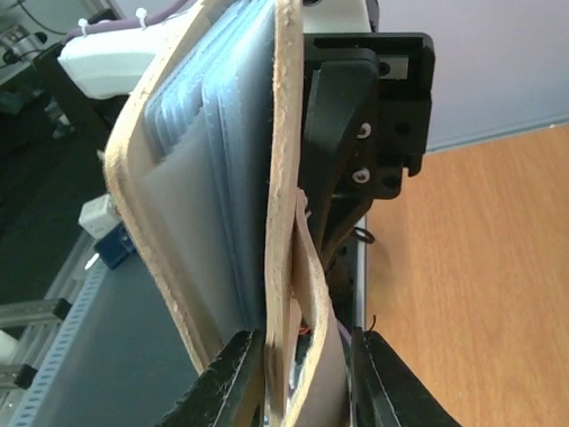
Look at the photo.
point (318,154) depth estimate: 13.5 cm.
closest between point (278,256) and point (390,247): Point (278,256).
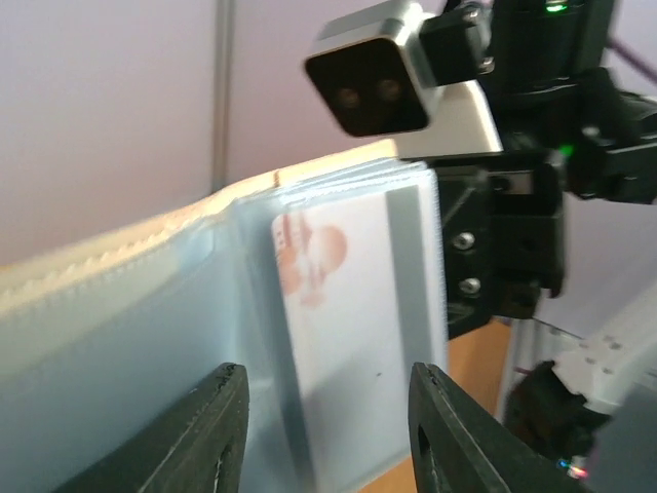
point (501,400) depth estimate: 60.2 cm.
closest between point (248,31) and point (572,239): Point (572,239).
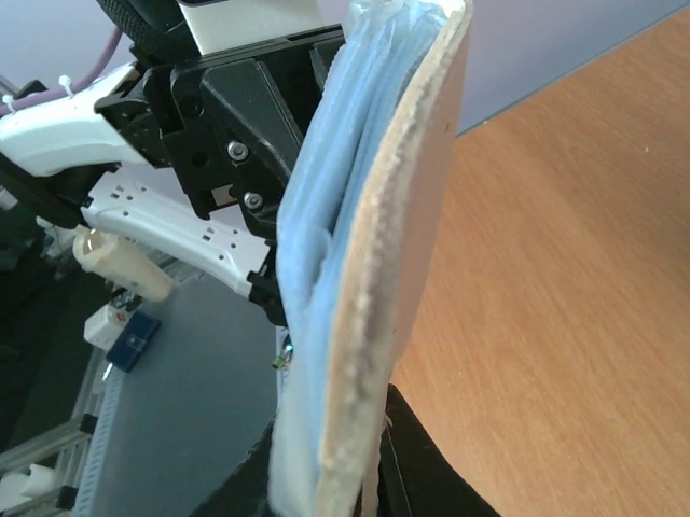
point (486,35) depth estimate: 64.8 cm.
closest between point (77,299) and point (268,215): Point (268,215).
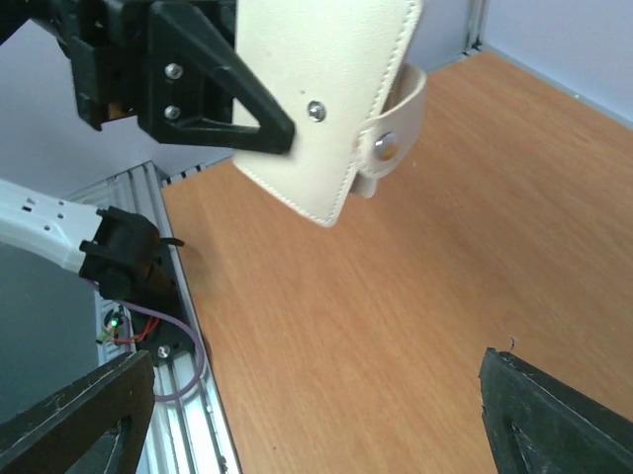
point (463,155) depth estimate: 61.4 cm.
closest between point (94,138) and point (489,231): Point (489,231).
